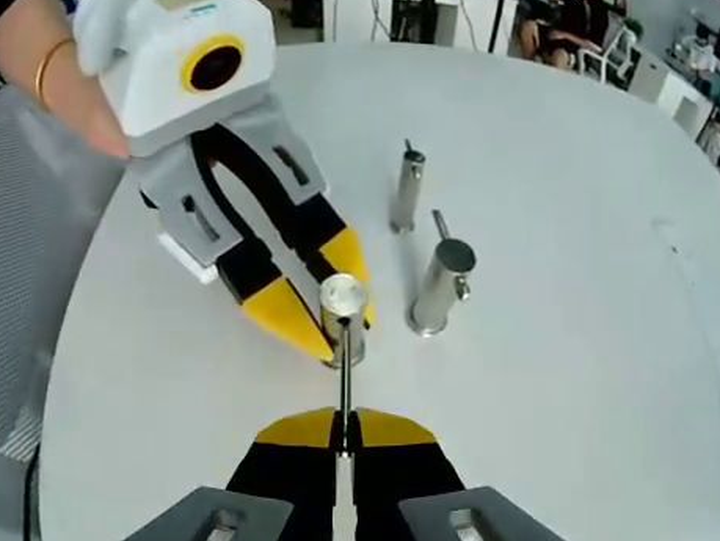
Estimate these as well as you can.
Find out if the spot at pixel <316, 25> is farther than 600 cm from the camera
No
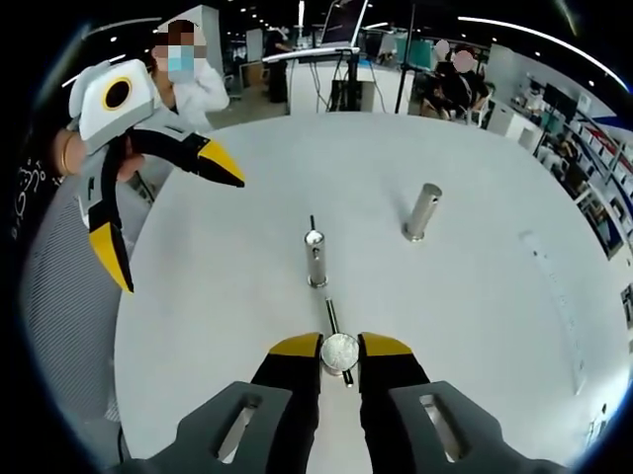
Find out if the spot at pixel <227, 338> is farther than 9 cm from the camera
Yes
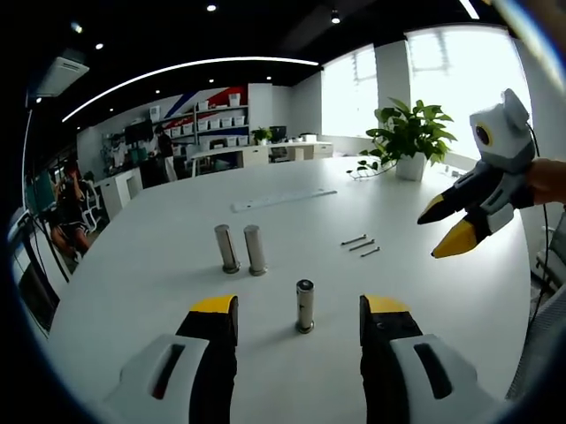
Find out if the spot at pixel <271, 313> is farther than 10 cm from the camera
Yes
